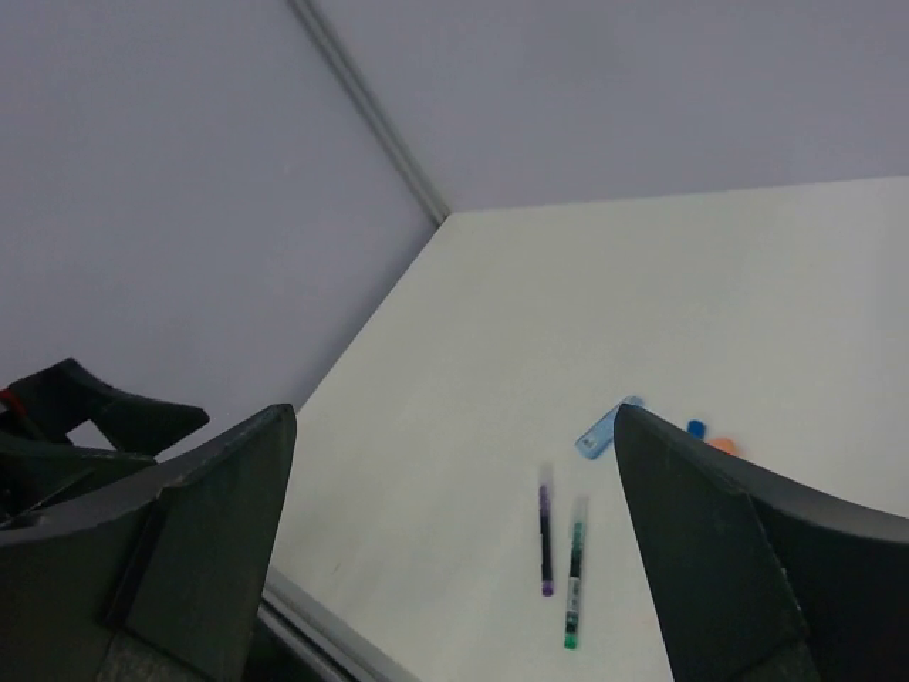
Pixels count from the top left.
1. I need to center on the thin green-tipped pen seen at (574, 571). Shift left or right?
right
2. I'm aiming for the thin purple pen seen at (544, 537): left or right from here?
right
3. how far forward along the approach axis is the thin purple pen seen at (544, 537) relative to the finger tips
0.128 m
4. Forward distance along the approach axis, fingertips to the thin green-tipped pen seen at (574, 571)?
0.088 m
